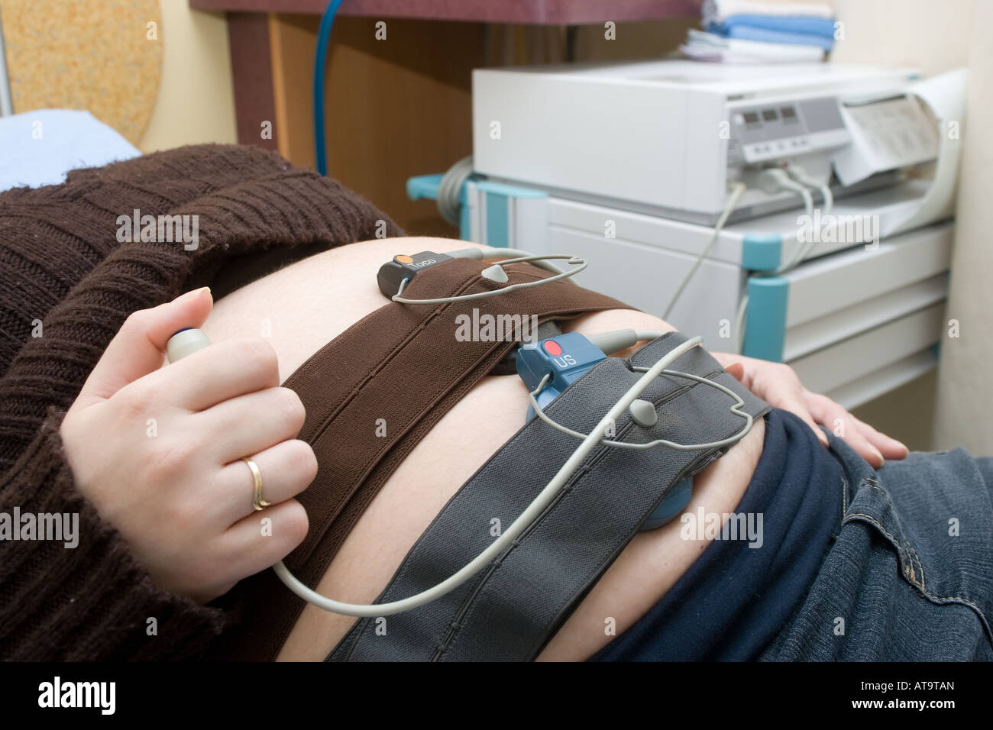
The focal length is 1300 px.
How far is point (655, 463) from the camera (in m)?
0.59
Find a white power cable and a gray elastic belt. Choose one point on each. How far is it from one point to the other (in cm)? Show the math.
White power cable: at (800, 253), depth ≈ 99.2 cm
Gray elastic belt: at (566, 522), depth ≈ 57.0 cm
Gap in the image plane ≈ 25.4 cm
Depth gap = 99.2 - 57.0 = 42.2 cm
Distance = √(gap in the image plane² + depth gap²) = √(25.4² + 42.2²) = 49.3 cm
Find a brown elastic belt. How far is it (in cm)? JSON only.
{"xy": [394, 392], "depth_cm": 61.2}
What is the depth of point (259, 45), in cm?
140.2
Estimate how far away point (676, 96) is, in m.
1.01
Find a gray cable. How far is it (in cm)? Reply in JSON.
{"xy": [515, 527], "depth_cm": 54.6}
